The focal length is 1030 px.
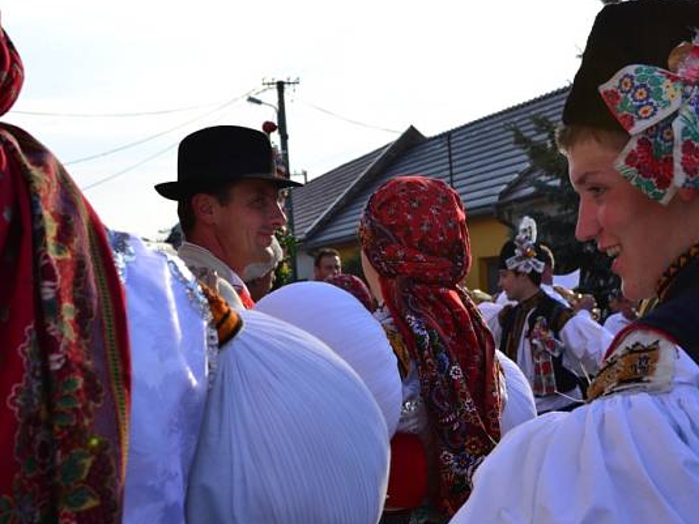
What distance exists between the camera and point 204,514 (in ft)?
4.40

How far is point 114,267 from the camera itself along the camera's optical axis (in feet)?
4.13

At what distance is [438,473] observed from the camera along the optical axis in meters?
3.35

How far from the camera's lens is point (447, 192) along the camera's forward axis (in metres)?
3.71

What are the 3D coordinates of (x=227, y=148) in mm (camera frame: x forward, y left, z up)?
(4153, 493, 461)

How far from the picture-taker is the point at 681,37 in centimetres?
200

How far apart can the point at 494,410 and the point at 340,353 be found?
126 centimetres

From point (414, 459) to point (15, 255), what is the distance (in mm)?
2314

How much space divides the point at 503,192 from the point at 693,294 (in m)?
21.4

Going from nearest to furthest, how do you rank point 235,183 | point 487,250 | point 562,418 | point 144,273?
1. point 144,273
2. point 562,418
3. point 235,183
4. point 487,250

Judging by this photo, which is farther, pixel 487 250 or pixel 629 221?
pixel 487 250

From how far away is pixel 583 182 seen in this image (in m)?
2.00

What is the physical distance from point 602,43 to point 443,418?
1.64m

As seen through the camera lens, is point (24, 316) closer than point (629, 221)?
Yes

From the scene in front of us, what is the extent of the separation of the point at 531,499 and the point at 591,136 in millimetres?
748

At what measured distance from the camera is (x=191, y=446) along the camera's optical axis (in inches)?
51.7

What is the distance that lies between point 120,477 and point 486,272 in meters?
22.4

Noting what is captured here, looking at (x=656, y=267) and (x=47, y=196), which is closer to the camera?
(x=47, y=196)

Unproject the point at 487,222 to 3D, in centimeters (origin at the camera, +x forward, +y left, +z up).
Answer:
(2293, -310, 88)

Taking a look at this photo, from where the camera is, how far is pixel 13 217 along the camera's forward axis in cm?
118

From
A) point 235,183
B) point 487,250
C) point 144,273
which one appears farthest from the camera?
point 487,250

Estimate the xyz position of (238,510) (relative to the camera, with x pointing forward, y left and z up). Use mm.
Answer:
(1342, 145, -324)

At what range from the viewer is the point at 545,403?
6873 mm
